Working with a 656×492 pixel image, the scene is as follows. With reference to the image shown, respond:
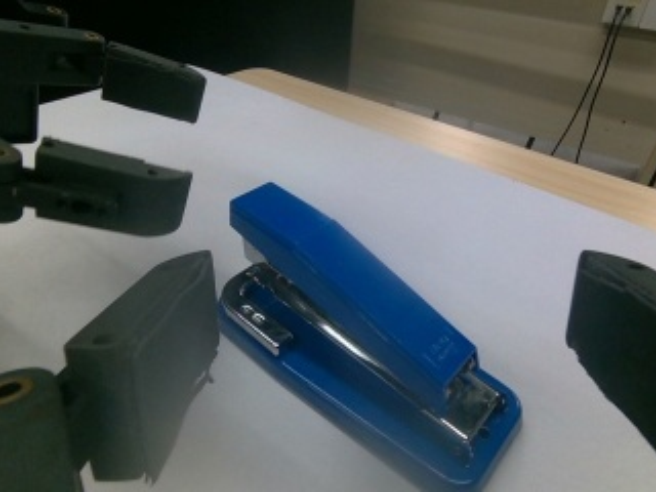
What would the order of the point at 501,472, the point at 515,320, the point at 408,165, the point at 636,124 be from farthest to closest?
1. the point at 636,124
2. the point at 408,165
3. the point at 515,320
4. the point at 501,472

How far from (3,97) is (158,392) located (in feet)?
0.543

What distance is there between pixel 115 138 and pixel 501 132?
127.2cm

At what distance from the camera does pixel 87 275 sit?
0.238 metres

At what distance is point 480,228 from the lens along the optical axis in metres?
0.262

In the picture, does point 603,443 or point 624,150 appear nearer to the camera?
point 603,443

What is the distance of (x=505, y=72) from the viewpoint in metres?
1.282

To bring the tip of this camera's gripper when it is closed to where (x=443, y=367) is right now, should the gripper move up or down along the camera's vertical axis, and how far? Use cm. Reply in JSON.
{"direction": "down", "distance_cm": 3.4}

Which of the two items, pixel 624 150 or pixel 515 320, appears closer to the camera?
pixel 515 320

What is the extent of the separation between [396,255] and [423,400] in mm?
104

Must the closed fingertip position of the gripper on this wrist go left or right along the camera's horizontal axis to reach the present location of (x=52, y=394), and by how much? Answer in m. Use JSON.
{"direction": "left", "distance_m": 0.050}

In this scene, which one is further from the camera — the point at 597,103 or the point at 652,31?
the point at 597,103

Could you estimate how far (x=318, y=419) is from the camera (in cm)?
17.0

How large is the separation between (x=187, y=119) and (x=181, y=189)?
3.36 inches

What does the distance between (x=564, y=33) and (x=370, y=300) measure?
4.269 feet

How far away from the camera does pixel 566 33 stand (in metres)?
1.140

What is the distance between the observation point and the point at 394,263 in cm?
24.0

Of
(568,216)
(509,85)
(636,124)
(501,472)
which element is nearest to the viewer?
(501,472)

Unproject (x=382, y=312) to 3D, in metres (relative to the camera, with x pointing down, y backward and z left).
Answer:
(0.023, -0.153, -0.019)

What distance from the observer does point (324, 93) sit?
50.4 cm

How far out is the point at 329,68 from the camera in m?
1.201

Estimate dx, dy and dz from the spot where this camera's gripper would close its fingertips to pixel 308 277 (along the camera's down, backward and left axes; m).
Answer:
(0.005, -0.053, 0.022)

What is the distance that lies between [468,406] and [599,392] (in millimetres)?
65

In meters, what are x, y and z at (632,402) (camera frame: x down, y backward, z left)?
(0.025, -0.069, -0.049)

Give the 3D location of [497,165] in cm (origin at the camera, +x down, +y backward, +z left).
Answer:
(-6.8, -36.8, -14.3)

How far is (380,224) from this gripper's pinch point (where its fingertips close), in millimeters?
158

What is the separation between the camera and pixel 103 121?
39.7 cm
